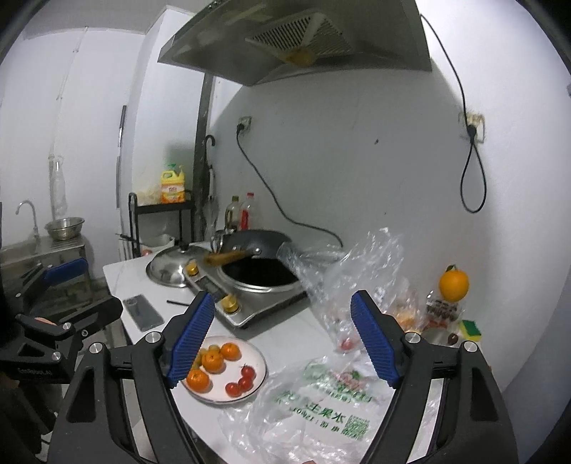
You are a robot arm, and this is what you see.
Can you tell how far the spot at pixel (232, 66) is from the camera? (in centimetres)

75 centimetres

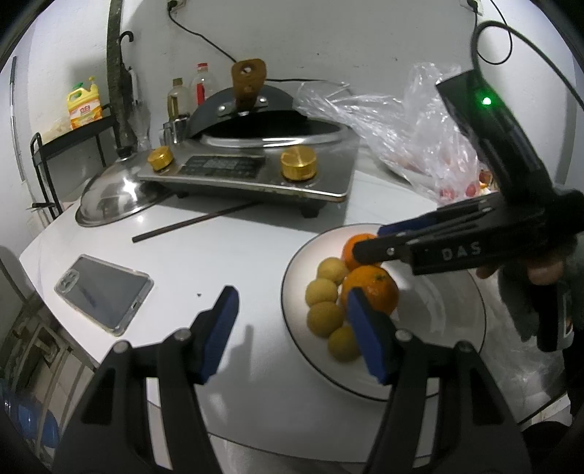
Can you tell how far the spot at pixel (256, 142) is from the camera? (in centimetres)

29 centimetres

